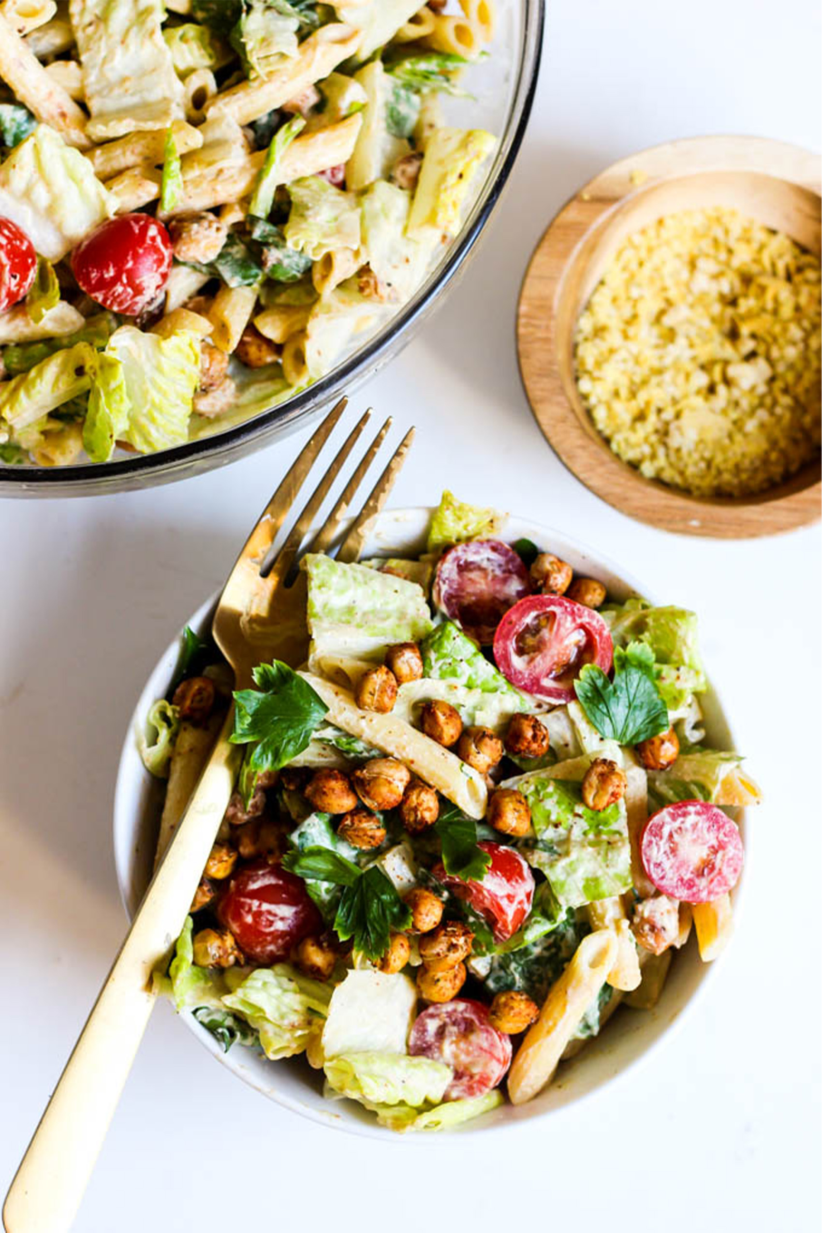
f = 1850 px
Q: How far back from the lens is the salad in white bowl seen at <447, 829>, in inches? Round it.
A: About 16 inches from the camera.
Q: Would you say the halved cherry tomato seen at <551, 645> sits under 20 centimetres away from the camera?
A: No
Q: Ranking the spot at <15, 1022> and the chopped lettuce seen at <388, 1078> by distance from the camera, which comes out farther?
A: The spot at <15, 1022>, it's more distant.
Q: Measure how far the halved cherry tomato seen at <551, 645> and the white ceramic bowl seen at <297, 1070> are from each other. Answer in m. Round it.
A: Close to 0.11 metres.
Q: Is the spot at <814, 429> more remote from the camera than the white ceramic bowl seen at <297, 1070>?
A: Yes
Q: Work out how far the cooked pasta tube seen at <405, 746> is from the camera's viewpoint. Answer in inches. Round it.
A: Somewhere near 16 inches.
